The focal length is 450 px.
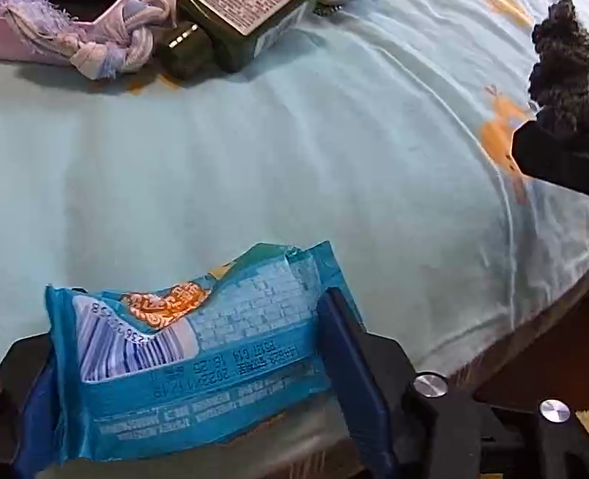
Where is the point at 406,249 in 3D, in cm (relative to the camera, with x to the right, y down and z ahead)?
(3.9, 0.4, 15.4)

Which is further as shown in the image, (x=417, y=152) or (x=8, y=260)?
(x=417, y=152)

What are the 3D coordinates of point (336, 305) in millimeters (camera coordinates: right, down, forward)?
(10, 16, 107)

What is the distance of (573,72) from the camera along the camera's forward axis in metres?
0.107

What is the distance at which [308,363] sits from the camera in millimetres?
109

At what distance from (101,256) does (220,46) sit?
4.06 inches

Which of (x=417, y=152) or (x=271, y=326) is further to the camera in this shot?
(x=417, y=152)

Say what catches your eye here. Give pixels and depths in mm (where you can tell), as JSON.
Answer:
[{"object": "knotted rope toy", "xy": [105, 53]}, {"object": "dark green bottle", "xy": [244, 5], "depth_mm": 172}, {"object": "light blue sheet", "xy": [61, 166], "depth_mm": 139}, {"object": "crumpled blue snack wrapper", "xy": [200, 357], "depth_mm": 97}]

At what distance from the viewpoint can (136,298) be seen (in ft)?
0.336

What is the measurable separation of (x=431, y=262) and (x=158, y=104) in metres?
0.120

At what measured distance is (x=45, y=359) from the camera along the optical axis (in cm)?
8.0

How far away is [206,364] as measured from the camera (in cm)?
9.7

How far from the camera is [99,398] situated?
8.5 cm

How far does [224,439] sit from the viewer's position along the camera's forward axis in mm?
107

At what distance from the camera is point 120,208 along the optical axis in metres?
0.135

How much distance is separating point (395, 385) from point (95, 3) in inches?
9.51

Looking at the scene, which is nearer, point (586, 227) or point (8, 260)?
point (8, 260)

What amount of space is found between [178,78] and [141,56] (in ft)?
0.067
